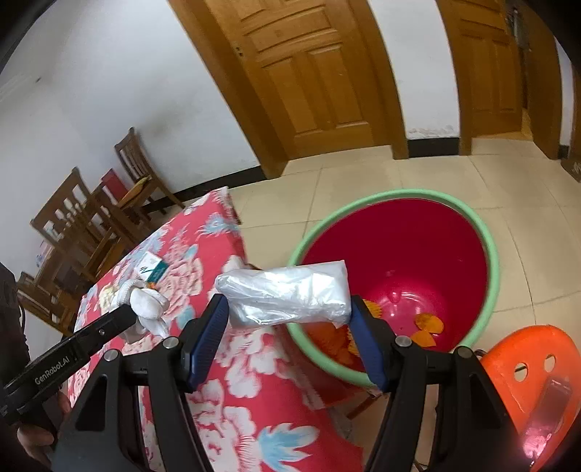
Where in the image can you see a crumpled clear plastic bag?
(286, 294)

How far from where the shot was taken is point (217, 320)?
9.8 centimetres

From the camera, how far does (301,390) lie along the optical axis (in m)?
0.16

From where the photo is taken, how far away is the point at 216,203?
1.423ft

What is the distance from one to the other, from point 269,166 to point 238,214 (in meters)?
0.40

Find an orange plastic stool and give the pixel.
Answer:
(526, 381)

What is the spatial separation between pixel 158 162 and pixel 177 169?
0.22 meters

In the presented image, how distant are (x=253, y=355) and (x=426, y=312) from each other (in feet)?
1.11

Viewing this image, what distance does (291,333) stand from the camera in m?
0.22

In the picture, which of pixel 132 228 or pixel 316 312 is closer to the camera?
pixel 316 312

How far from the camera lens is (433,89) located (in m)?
0.78

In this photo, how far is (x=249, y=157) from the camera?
1494 millimetres

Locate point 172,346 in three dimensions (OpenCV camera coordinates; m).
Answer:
(-0.044, 0.040, 0.069)

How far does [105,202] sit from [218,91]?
102.2 cm

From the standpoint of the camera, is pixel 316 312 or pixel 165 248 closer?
pixel 316 312

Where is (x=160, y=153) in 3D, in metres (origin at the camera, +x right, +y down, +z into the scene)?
(-1.107, -0.751, 1.596)

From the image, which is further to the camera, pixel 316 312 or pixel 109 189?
pixel 109 189

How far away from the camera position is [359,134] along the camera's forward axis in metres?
1.33

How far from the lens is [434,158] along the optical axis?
3.492 feet
